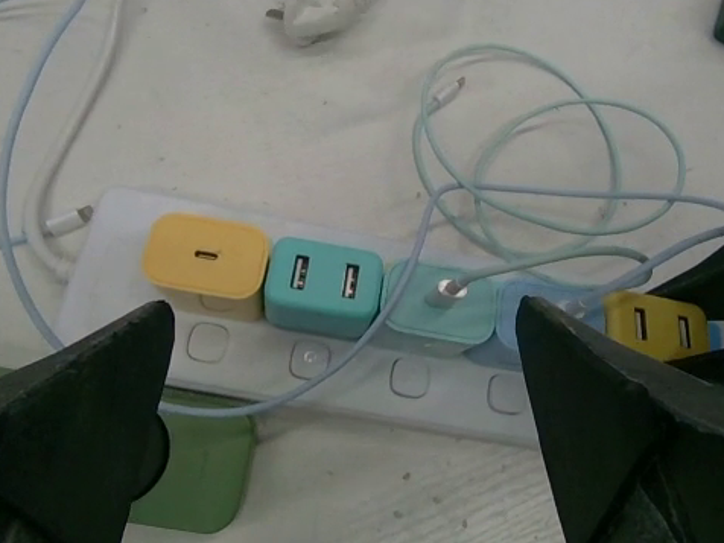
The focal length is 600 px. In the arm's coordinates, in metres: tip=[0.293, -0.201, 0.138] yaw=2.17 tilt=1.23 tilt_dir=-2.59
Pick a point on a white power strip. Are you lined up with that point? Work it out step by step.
White power strip: pixel (458, 397)
Where the gripper would land, going straight down: (325, 364)
Offset right in the image: about 0.055 m
Offset up in the image: about -0.011 m
Image right, in the arm's axes = (cos(yaw), sin(yaw)) = (cos(2.17), sin(2.17)) = (-0.564, 0.826)
Image up, in the arm's axes = (-sin(yaw), cos(yaw)) = (-0.826, -0.564)
Move = offset right * image right + offset up * image up = 0.055 * (-0.564, 0.826) + (-0.011) * (-0.826, -0.564) = (-0.022, 0.052) m
New position = tip + move = (0.293, -0.201) + (-0.022, 0.052) = (0.271, -0.149) m
Distance to move = sqrt((-0.022)^2 + 0.052^2) = 0.056 m
Lined up (within 0.02 m)? 0.056 >= 0.02, so no
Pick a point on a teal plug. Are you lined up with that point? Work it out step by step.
Teal plug: pixel (320, 285)
Where the gripper would land, going straight down: (325, 364)
Offset right in the image: about -0.004 m
Offset up in the image: about 0.023 m
Image right, in the arm's axes = (cos(yaw), sin(yaw)) = (cos(2.17), sin(2.17)) = (-0.564, 0.826)
Image up, in the arm's axes = (-sin(yaw), cos(yaw)) = (-0.826, -0.564)
Move = offset right * image right + offset up * image up = -0.004 * (-0.564, 0.826) + 0.023 * (-0.826, -0.564) = (-0.017, -0.016) m
New position = tip + move = (0.293, -0.201) + (-0.017, -0.016) = (0.276, -0.217) m
Distance to move = sqrt((-0.017)^2 + (-0.016)^2) = 0.023 m
Lined up (within 0.02 m)? 0.023 >= 0.02, so no
